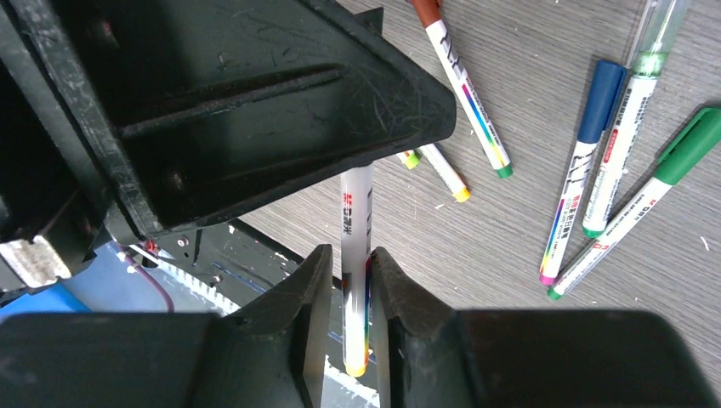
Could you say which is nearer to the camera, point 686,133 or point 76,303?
point 686,133

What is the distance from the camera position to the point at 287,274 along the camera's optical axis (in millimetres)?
356

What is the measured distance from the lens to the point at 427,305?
0.084 metres

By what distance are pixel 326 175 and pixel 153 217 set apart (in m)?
0.041

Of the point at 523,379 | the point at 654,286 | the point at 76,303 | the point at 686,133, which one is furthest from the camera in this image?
the point at 76,303

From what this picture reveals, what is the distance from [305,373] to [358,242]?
72mm

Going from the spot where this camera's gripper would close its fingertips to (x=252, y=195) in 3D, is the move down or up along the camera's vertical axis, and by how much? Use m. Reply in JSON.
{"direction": "up", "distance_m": 0.021}

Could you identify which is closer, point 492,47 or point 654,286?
point 492,47

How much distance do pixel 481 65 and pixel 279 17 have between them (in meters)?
0.164

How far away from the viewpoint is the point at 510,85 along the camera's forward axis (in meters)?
0.208

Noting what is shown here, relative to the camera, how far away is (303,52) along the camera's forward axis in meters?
0.081

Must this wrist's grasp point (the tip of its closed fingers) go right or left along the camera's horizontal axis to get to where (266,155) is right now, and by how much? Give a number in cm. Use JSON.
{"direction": "left", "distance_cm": 1.9}

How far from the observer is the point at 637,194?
0.669 ft

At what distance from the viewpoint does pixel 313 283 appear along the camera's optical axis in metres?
0.100

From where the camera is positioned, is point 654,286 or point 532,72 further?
point 654,286

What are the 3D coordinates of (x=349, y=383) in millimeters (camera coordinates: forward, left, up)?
(396, 7, -189)

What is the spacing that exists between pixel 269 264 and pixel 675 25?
33.3 cm

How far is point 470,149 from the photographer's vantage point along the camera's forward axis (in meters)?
0.234

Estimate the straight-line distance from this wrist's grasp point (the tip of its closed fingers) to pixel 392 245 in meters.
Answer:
0.148

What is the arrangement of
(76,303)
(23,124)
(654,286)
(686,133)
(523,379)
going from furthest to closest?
(76,303)
(654,286)
(686,133)
(23,124)
(523,379)

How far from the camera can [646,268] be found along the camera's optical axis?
8.86 inches

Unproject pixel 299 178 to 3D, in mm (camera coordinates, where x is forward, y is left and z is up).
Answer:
(90, 14, 8)

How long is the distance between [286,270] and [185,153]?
28.4 centimetres

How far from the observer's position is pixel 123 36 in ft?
0.232

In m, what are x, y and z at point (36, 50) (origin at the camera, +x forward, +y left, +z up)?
(0.060, 0.052, 0.026)

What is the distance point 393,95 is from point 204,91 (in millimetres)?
45

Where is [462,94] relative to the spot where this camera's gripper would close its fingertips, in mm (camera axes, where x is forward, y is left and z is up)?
(62, -64, 84)
